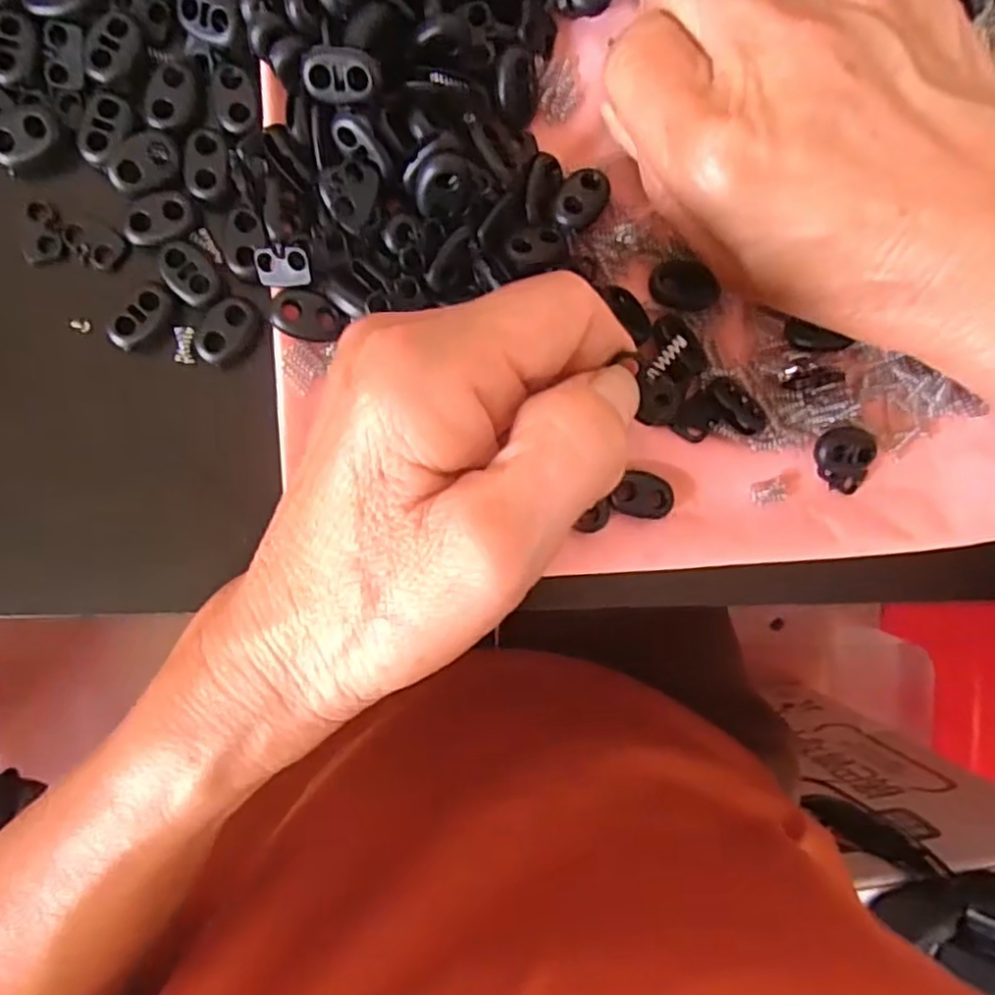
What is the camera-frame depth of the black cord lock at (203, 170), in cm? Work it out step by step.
Edges: (204, 128), (208, 203)
True span across the line of sight ≈ 2.2 cm
Apparent span = √((208 - 204)² + (203 - 128)²) = 75 px
Focal length ≈ 700 px
Depth = focal length × true span / apparent span = 700 × 2.2 / 75 = 20.5 cm
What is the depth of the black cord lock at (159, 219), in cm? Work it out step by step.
Edges: (123, 223), (195, 222)
True span across the line of sight ≈ 2.1 cm
Apparent span = √((195 - 123)² + (223 - 222)²) = 72 px
Depth = focal length × true span / apparent span = 700 × 2.1 / 72 = 20.4 cm
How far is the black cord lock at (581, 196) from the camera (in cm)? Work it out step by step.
Edges: (581, 169), (581, 231)
True span across the line of sight ≈ 1.9 cm
Apparent span = 231 - 169 = 62 px
Depth = focal length × true span / apparent span = 700 × 1.9 / 62 = 21.5 cm
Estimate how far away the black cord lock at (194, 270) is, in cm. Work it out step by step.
Edges: (165, 245), (212, 303)
True span across the line of sight ≈ 2.3 cm
Apparent span = √((212 - 165)² + (303 - 245)²) = 75 px
Depth = focal length × true span / apparent span = 700 × 2.3 / 75 = 21.5 cm
